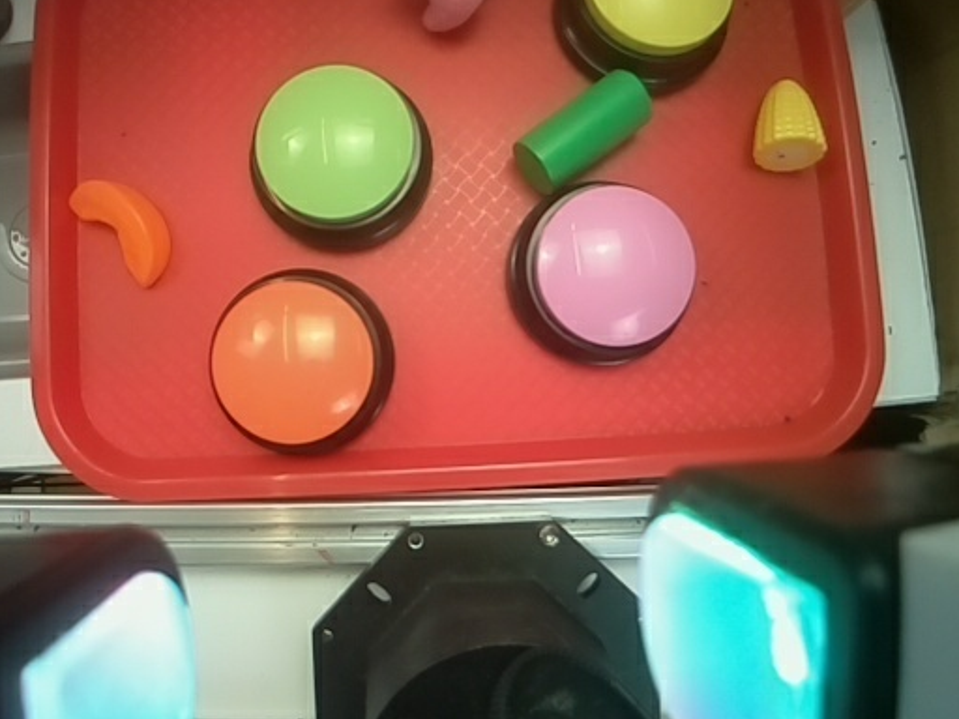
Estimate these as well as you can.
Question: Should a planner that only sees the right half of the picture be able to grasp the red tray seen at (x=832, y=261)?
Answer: yes

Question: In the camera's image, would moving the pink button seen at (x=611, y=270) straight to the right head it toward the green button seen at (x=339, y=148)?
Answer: no

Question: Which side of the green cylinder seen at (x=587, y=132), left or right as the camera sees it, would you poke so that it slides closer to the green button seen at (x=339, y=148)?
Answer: right

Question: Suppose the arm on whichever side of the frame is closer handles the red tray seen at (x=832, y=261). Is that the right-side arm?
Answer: yes

